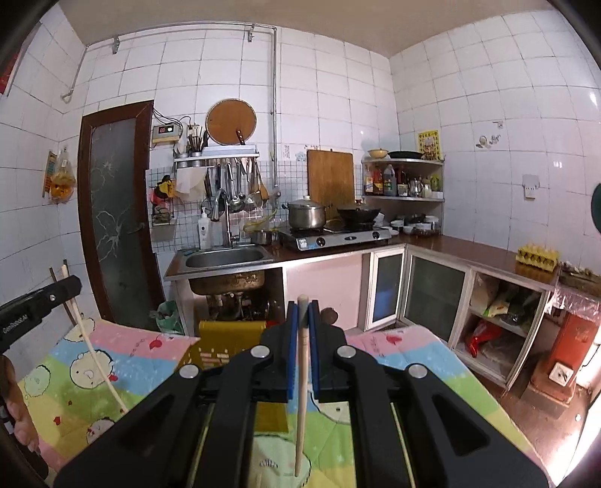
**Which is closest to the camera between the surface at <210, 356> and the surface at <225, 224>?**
The surface at <210, 356>.

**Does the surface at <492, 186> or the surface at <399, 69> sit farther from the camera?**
The surface at <399, 69>.

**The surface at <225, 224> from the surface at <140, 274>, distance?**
0.79 meters.

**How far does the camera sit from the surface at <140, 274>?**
1.43 meters.

